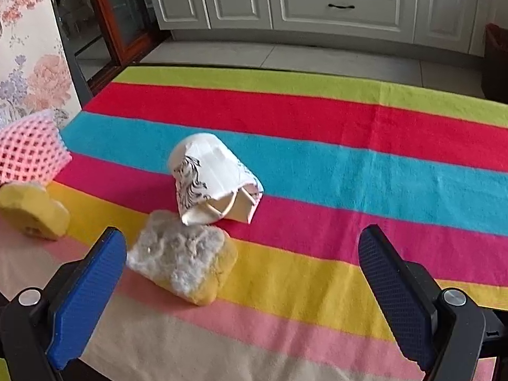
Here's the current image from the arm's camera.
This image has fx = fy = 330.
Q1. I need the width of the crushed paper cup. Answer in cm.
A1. 5.4 cm

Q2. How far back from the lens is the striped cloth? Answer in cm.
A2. 14.8 cm

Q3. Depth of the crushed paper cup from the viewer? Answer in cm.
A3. 19.4 cm

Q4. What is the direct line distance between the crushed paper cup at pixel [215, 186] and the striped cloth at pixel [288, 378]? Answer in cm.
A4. 12.4 cm

